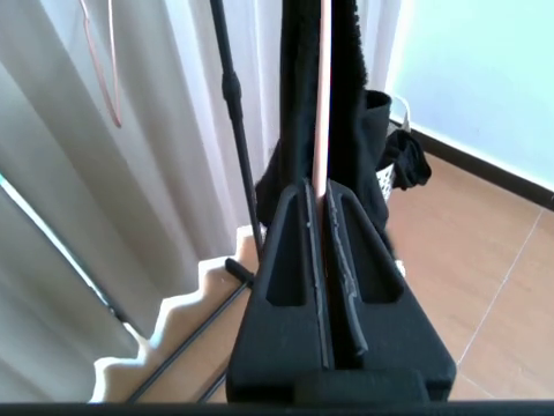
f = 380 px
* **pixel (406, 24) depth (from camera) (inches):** 56.5
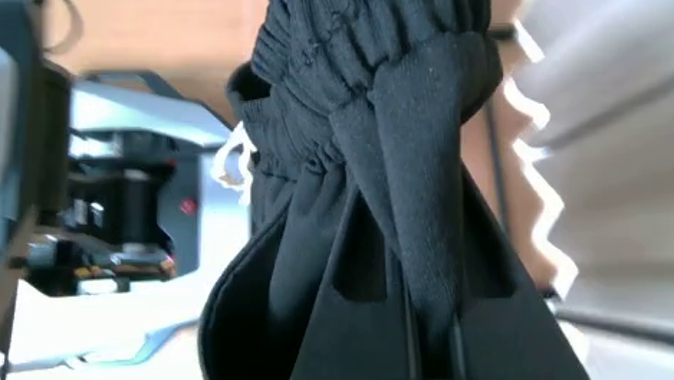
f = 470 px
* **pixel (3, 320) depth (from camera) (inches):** 15.2
